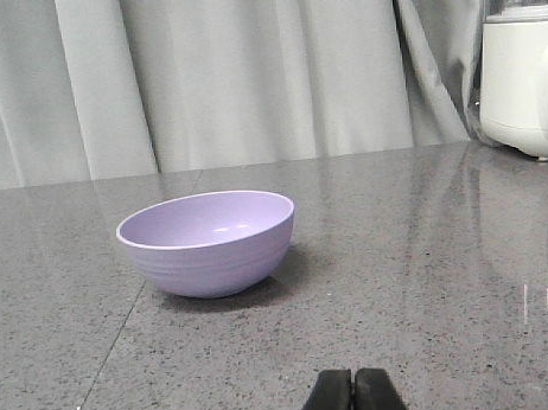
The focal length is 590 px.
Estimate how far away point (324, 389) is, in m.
0.106
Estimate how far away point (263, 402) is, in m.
0.327
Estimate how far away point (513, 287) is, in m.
0.432
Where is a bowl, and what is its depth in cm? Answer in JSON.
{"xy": [205, 245], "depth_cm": 39.6}
